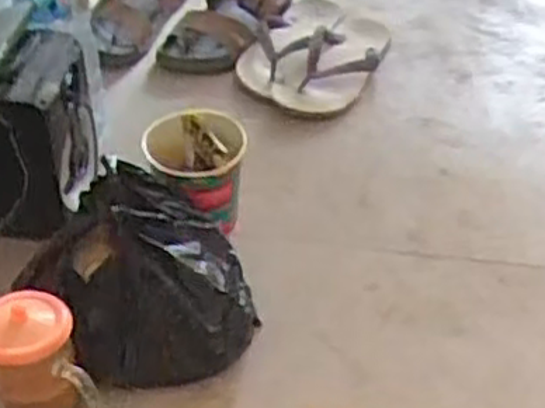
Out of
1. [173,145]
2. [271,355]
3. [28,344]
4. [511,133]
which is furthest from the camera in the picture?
[511,133]

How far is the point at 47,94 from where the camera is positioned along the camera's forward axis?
913mm

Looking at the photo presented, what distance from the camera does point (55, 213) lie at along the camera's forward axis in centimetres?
98.9

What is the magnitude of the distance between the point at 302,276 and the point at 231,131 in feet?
0.578

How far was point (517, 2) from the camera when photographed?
1348 mm

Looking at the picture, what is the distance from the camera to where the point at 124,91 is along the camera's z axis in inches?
47.17

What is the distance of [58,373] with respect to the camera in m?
0.768

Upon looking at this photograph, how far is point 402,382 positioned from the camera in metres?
0.899

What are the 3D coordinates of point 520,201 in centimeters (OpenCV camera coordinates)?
(28.9, -0.3, 107.5)

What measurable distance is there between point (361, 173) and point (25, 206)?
389 millimetres

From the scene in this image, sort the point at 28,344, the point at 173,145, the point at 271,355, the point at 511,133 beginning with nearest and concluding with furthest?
the point at 28,344
the point at 271,355
the point at 173,145
the point at 511,133

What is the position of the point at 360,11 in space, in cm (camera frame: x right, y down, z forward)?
(12.4, -27.1, 129.6)

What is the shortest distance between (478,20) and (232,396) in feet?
2.440

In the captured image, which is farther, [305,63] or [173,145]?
[305,63]

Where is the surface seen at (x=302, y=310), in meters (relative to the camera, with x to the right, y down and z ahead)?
(0.031, 0.109, 0.944)

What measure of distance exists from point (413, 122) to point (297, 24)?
0.224 metres

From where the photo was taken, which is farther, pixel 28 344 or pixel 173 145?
pixel 173 145

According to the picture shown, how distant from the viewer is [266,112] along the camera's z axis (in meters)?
1.175

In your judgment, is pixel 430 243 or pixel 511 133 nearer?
pixel 430 243

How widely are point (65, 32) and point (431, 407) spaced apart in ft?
1.773

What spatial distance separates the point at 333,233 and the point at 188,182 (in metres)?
0.191

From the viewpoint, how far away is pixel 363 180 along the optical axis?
109.4 cm

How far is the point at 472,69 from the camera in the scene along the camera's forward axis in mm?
1255
